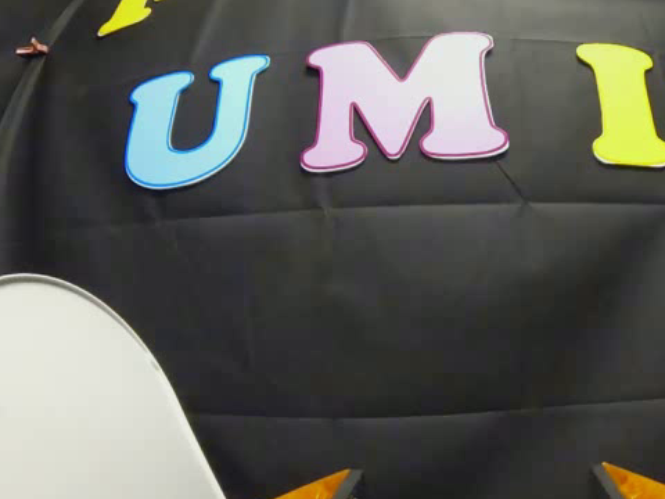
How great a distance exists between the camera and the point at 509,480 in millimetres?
632

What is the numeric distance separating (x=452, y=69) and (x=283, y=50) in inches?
13.71

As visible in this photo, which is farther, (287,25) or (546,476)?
(287,25)

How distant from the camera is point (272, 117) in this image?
81.0 cm

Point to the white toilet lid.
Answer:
(57, 426)

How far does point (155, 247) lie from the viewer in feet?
2.693

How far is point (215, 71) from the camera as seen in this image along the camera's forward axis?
0.850 m

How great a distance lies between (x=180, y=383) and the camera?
0.778m

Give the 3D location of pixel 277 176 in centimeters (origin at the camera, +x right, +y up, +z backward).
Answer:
(-10.3, 14.6, -78.7)

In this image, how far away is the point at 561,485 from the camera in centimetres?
60.8

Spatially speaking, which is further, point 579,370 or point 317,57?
point 317,57

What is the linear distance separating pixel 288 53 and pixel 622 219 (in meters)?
0.744

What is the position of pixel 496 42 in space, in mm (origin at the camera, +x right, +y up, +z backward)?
(285, 478, -751)

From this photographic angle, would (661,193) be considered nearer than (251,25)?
Yes

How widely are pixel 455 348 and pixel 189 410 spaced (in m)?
0.518

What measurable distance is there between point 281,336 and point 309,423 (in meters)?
0.178

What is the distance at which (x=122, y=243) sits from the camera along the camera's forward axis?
84.1 centimetres

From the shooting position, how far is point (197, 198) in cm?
81.4
